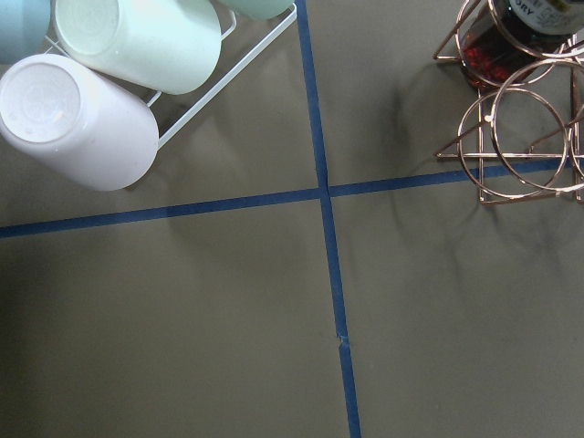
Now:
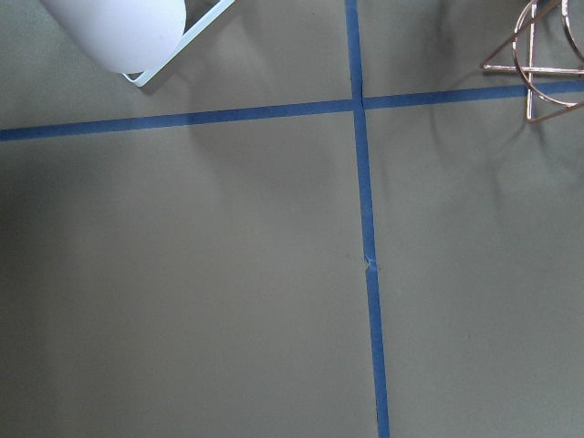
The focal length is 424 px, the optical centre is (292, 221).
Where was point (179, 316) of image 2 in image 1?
[164, 398]
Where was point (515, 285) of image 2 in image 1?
[479, 354]
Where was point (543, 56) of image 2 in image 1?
[491, 141]
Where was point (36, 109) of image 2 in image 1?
[25, 208]
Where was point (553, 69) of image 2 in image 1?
[501, 154]
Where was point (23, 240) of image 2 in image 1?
[14, 331]
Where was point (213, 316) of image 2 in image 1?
[197, 396]
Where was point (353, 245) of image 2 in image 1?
[326, 323]
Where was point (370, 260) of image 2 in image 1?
[343, 337]
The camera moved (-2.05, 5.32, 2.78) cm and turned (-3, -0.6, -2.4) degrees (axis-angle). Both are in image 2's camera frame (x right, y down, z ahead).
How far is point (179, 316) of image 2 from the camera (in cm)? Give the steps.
Same point in image 1: (164, 398)
Lens distortion: small
With the camera's turn undone = (164, 398) rotated by (3, 0.6, 2.4) degrees = (165, 367)
Shift in y = 367 - 316 = 51 px
Pixels from centre = 367 - 221 = 146 px
Depth = (focal length * move down - pixels from centre * move ahead) / shift = (424 * 5.32 - 146 * 2.78) / 51 = (2255.68 - 405.88) / 51 = 1849.8 / 51 = 36.3 cm
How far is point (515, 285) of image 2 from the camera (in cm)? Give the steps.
Same point in image 1: (479, 354)
Lens distortion: small
With the camera's turn undone = (479, 354) rotated by (3, 0.6, 2.4) degrees = (476, 338)
Shift in y = 338 - 285 = 53 px
Pixels from centre = 338 - 221 = 117 px
Depth = (focal length * move down - pixels from centre * move ahead) / shift = (424 * 5.32 - 117 * 2.78) / 53 = (2255.68 - 325.26) / 53 = 1930.42 / 53 = 36.4 cm
